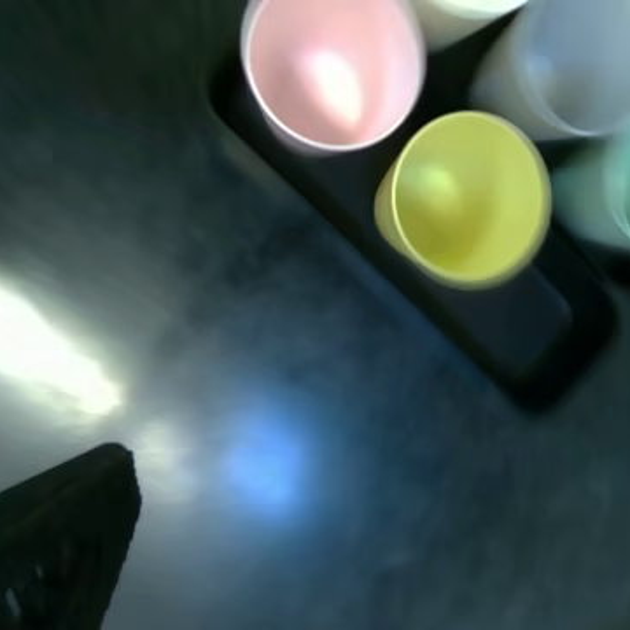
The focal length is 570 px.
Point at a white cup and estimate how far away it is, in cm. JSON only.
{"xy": [573, 72], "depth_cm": 29.8}
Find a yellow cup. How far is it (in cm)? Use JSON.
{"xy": [464, 195], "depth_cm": 31.5}
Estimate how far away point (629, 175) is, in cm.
32.7
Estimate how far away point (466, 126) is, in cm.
26.2
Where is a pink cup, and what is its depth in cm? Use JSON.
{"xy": [331, 51], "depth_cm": 27.9}
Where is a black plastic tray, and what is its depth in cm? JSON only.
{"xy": [531, 326], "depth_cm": 36.9}
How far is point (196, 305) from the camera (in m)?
0.319
